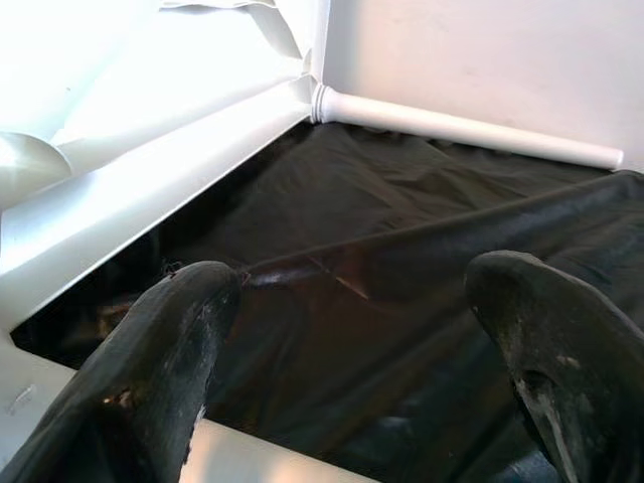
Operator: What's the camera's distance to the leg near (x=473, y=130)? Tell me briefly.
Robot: Measured from the camera, the leg near (x=473, y=130) is 49.4 centimeters away.
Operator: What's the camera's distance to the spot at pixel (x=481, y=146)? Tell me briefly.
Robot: Measured from the camera, the spot at pixel (x=481, y=146) is 49.8 centimeters away.
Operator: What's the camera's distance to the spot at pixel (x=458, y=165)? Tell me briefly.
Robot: Measured from the camera, the spot at pixel (x=458, y=165) is 44.9 centimeters away.
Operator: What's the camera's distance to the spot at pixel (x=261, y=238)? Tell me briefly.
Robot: Measured from the camera, the spot at pixel (x=261, y=238) is 30.5 centimeters away.
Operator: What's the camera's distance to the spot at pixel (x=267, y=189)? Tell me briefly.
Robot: Measured from the camera, the spot at pixel (x=267, y=189) is 36.5 centimeters away.
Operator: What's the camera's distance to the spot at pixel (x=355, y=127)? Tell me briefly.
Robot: Measured from the camera, the spot at pixel (x=355, y=127) is 53.4 centimeters away.
